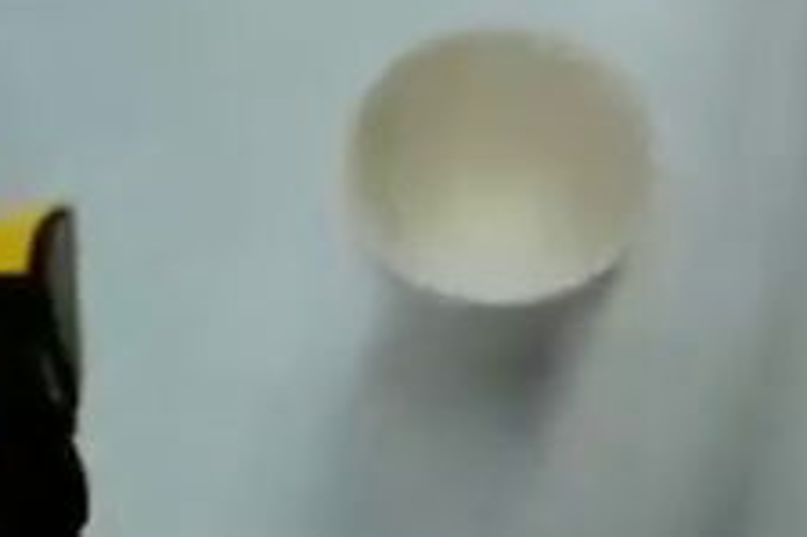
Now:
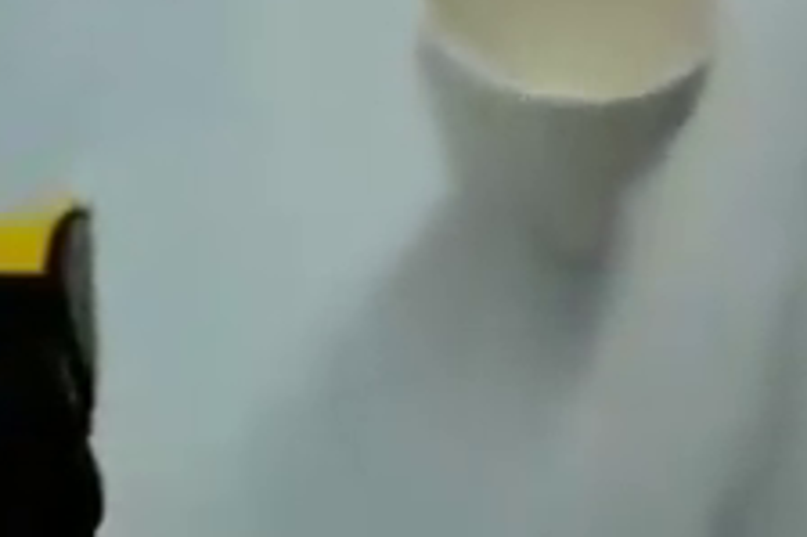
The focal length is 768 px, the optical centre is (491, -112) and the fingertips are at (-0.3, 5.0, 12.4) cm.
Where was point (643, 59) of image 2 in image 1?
[573, 247]
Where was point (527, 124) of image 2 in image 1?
[460, 308]
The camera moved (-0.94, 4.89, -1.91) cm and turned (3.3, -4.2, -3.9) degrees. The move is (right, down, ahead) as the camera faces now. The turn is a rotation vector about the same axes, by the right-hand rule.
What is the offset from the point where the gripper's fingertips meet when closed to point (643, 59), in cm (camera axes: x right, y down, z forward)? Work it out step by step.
Match in image 1: (573, 247)
Lens distortion: too large to triangulate
Estimated depth ≈ 18.9 cm
Right of the camera = (x - centre x) × depth / focal length = (643 - 491) × 18.9 / 768 = 3.7 cm
Down from the camera = (y - centre y) × depth / focal length = (59 - (-112)) × 18.9 / 768 = 4.2 cm
Offset = (right, down, depth) - fingertips = (3.7, 4.2, 18.9) - (-0.3, 5.0, 12.4) = (4.0, -0.8, 6.5) cm
Between the fingers? no
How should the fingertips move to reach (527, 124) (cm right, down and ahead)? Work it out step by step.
Match in image 1: (460, 308)
Lens distortion: too large to triangulate
Estimated depth ≈ 16.3 cm
Right of the camera ≈ 0.8 cm
Down from the camera ≈ 5.2 cm
Offset = (right, down, depth) - fingertips = (0.8, 5.2, 16.3) - (-0.3, 5.0, 12.4) = (1.1, 0.2, 3.9) cm
Between the fingers? no
